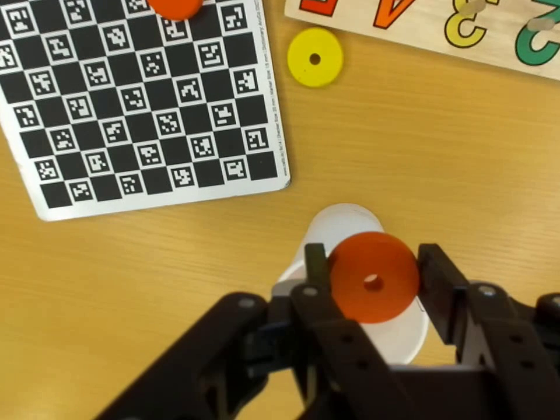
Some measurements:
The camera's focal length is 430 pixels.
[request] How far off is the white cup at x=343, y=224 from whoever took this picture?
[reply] around 28.4 cm
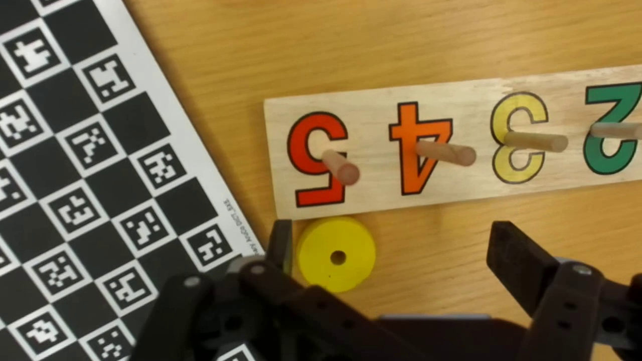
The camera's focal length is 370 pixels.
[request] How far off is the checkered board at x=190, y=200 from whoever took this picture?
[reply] around 16.0 cm
